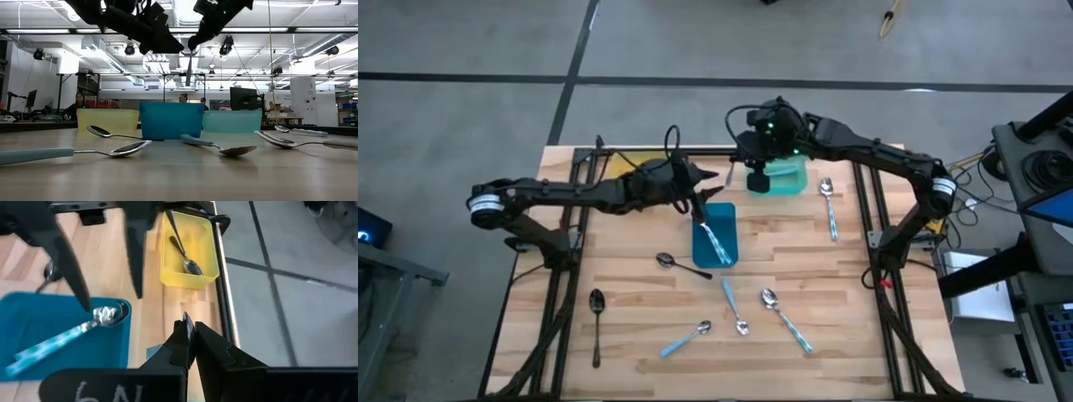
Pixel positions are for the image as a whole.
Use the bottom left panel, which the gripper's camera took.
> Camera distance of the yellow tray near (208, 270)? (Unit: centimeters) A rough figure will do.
Estimated at 44 centimeters.
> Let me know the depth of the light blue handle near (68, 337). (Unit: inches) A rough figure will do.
Roughly 11 inches from the viewpoint.
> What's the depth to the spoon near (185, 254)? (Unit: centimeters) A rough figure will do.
Maybe 47 centimeters.
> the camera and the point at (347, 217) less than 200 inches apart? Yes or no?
yes
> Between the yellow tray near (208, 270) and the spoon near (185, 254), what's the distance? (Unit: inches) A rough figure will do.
Straight line: 3 inches.
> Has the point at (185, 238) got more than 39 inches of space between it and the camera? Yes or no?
no
